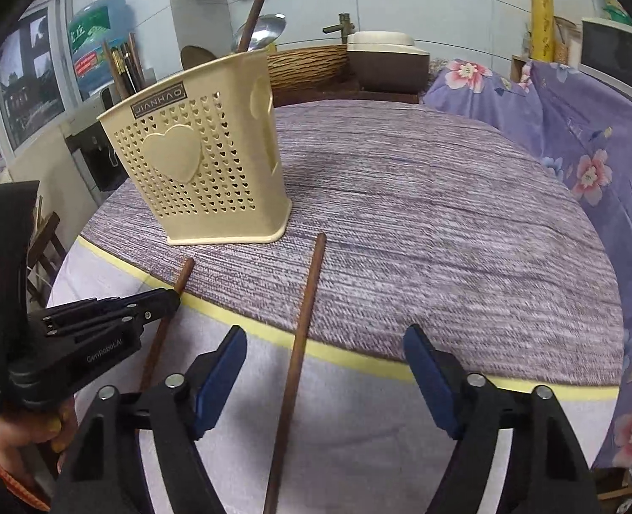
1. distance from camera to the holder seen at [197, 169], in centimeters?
17.5cm
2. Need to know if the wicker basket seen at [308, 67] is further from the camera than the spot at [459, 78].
Yes
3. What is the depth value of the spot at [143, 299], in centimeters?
15.3cm
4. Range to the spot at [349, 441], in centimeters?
11.3cm
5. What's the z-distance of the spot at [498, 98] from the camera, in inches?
18.7in
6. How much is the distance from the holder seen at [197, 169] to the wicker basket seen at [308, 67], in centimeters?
69.1cm
